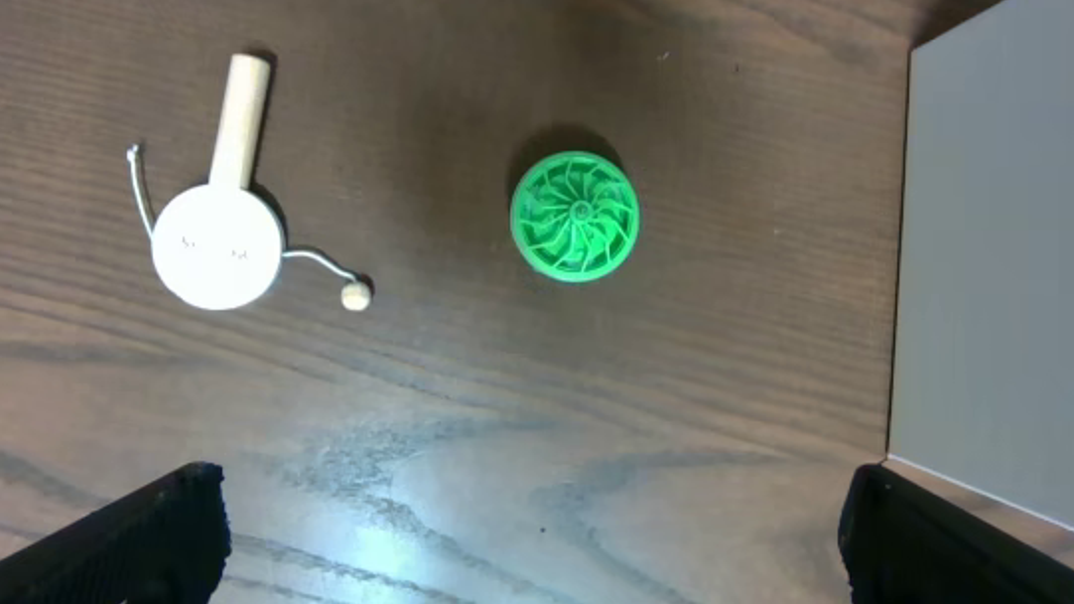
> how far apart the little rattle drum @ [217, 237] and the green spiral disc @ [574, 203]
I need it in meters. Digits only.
0.144
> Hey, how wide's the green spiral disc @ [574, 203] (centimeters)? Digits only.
5.1
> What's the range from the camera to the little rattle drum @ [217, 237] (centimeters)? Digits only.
25.8
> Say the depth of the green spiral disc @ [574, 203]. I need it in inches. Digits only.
9.9
